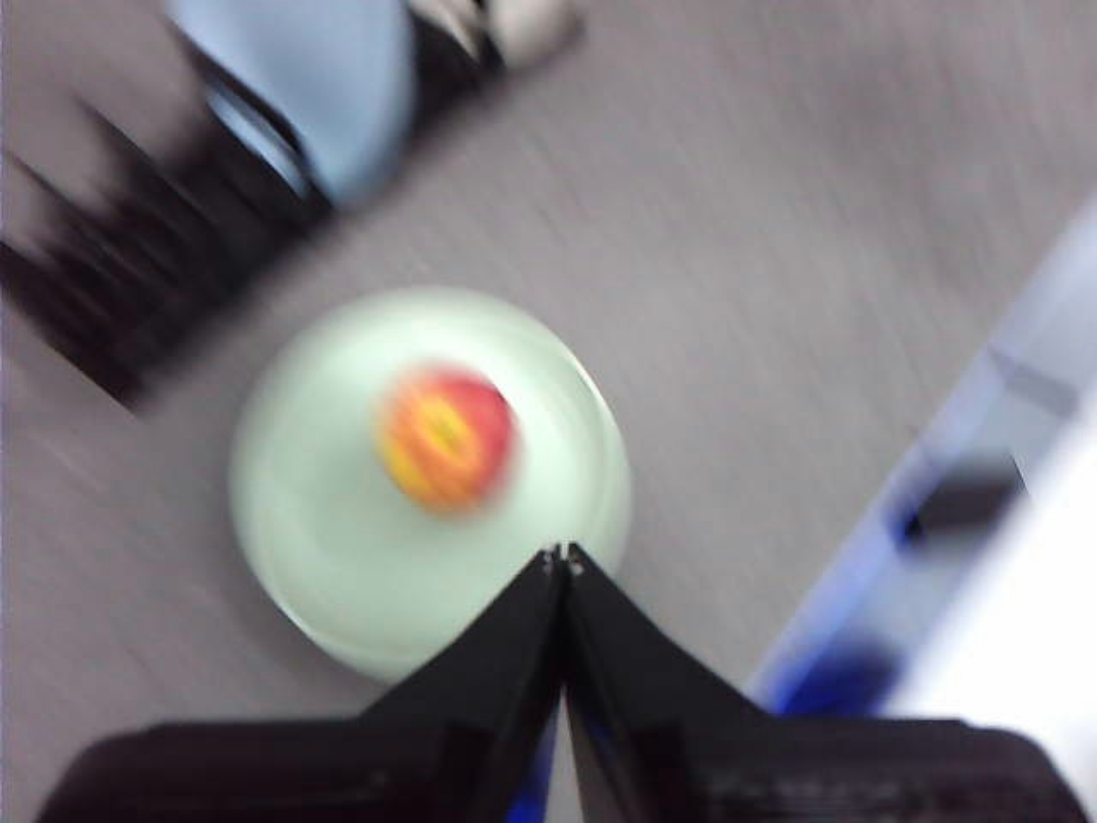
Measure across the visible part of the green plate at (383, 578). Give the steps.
Actual span ≈ 20.6 cm
Opposite edges: (247, 555), (592, 382)
Span in the image = √((592 - 247)² + (555 - 382)²) = 386 px
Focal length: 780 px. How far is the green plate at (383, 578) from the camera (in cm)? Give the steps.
Depth = focal length × actual span / span in the image = 780 × 20.6 / 386 = 41.6 cm
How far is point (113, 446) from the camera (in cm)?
46.2
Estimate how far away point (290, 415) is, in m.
0.444
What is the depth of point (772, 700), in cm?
38.8
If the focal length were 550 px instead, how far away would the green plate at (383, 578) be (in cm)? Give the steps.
Depth = focal length × actual span / span in the image = 550 × 20.6 / 386 = 29.4 cm
